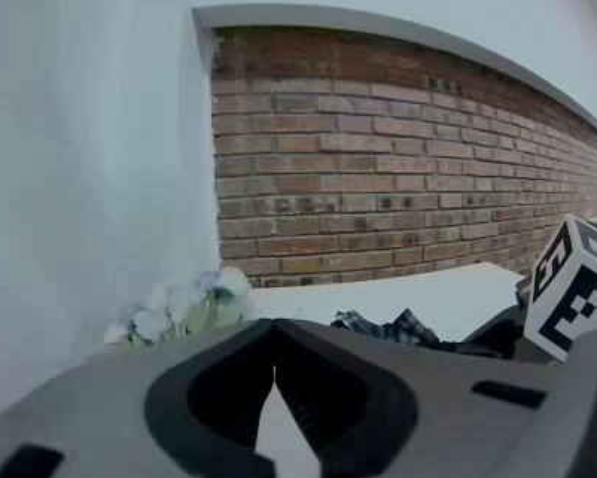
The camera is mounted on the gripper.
Q: What distance separates the umbrella located at x=390, y=325 from the camera?
A: About 23.7 centimeters from the camera.
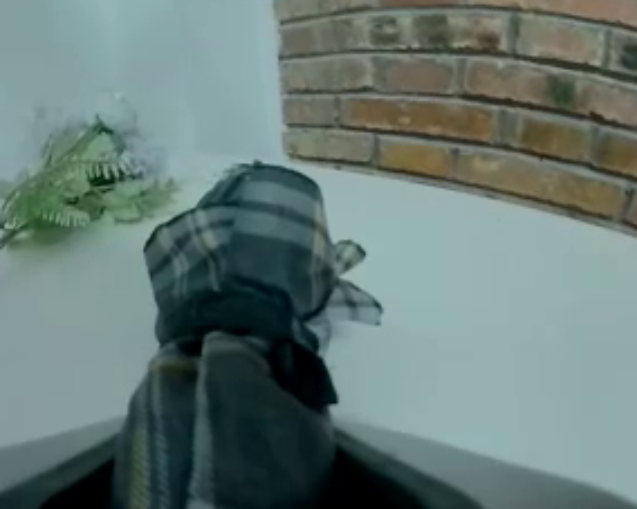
Q: What distance separates the pale artificial flowers located at x=77, y=180 from the camera?
A: About 21.7 centimeters from the camera.
